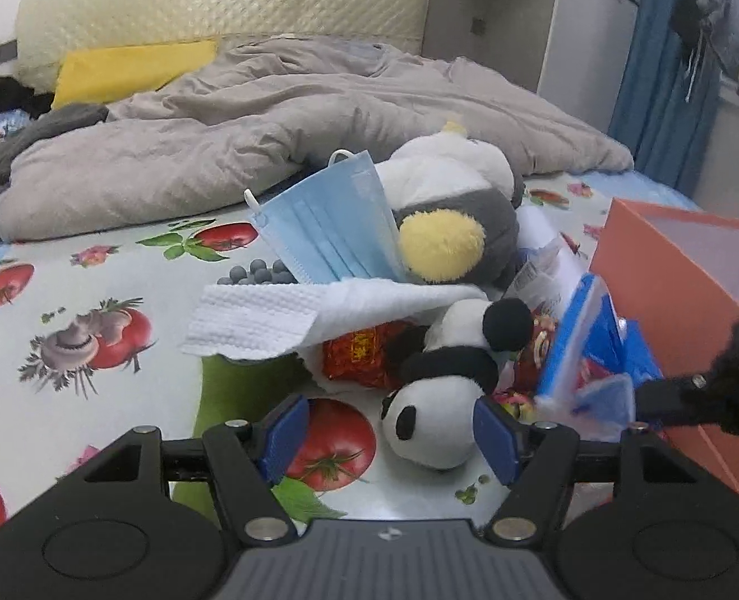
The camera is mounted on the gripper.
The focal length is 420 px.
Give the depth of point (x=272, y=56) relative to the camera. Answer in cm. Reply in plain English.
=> Maybe 75.9 cm.
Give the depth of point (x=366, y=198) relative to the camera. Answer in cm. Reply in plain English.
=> Maybe 28.0 cm.
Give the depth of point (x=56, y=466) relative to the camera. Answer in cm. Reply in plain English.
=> Maybe 19.4 cm.
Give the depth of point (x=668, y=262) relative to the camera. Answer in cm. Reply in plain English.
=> Maybe 26.4 cm.
